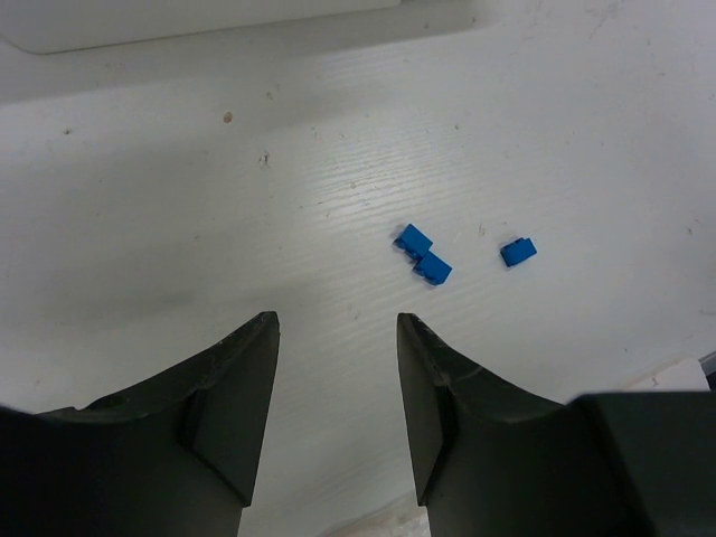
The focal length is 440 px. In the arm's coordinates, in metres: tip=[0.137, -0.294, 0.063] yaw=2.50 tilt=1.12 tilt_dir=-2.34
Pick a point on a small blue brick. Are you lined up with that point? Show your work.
Small blue brick: at (518, 251)
Going straight down, the gripper lands at: (316, 335)
Offset right in the image ≈ 0.107 m
Offset up in the image ≈ 0.046 m
Image right, in the arm's axes = (cos(yaw), sin(yaw)) = (cos(2.50), sin(2.50)) = (-0.801, 0.598)
Image up, in the arm's axes = (-sin(yaw), cos(yaw)) = (-0.598, -0.801)
Move = offset right · image right + offset up · image up = 0.107 · (-0.801, 0.598) + 0.046 · (-0.598, -0.801) = (-0.113, 0.027) m
Goal = tip + move = (0.137, -0.294) + (-0.113, 0.027) = (0.024, -0.267) m
Length of the move = √((-0.113)² + 0.027²) = 0.116 m
Lined up (within 0.02 m)? 0.116 ≥ 0.02, so no
